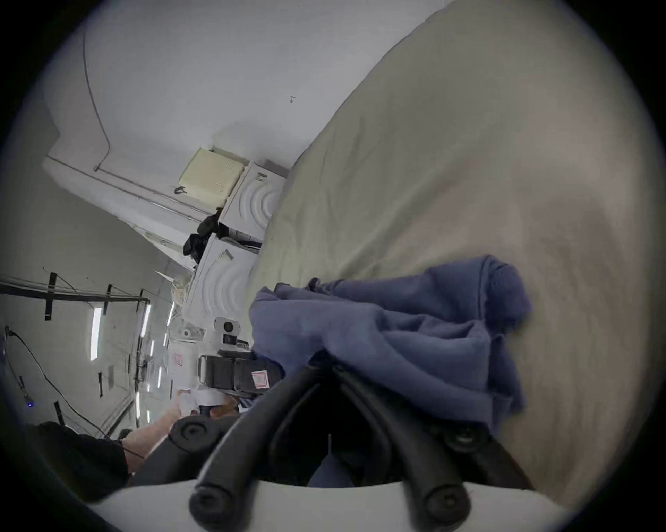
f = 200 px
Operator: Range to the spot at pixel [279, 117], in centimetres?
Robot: 101cm
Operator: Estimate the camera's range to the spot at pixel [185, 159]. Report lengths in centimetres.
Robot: 143cm
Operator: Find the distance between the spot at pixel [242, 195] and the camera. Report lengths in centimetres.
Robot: 124cm
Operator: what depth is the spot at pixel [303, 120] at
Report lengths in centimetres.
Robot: 100cm
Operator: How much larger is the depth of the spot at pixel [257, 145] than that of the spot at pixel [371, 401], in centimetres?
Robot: 121cm
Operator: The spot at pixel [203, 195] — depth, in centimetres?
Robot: 131cm
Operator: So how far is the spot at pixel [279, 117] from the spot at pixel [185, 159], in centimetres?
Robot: 124cm
